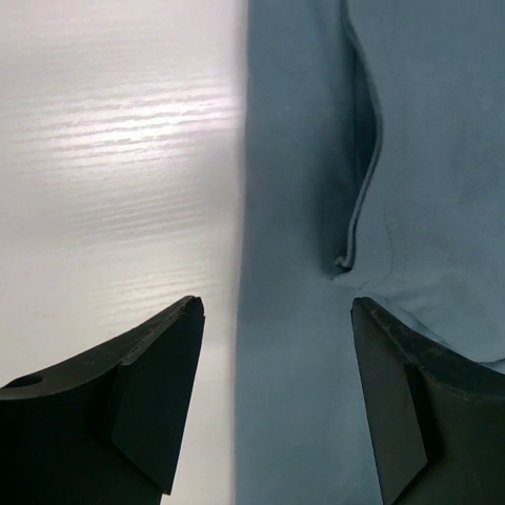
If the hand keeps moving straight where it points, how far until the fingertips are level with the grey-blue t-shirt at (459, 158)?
roughly 0.08 metres
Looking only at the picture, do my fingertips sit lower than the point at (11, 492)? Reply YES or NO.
NO
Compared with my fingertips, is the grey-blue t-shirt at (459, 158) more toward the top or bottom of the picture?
top
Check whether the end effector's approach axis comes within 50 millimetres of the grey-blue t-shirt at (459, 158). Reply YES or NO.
NO
